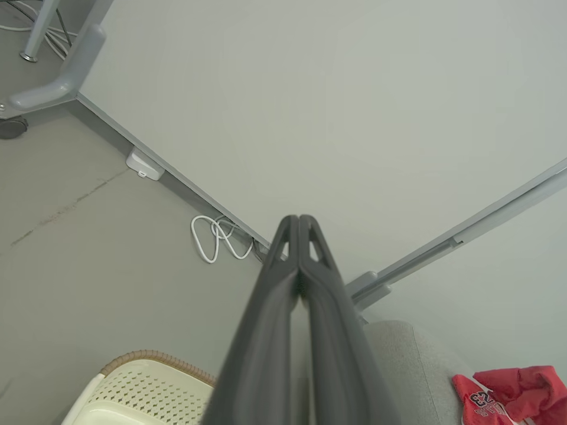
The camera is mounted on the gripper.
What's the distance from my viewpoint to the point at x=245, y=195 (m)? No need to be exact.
0.80 metres
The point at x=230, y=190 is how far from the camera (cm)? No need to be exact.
80 centimetres
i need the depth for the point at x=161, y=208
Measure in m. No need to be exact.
0.78 metres
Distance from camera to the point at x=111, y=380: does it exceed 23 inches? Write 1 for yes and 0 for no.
0
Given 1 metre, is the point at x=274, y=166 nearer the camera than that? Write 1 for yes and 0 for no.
1
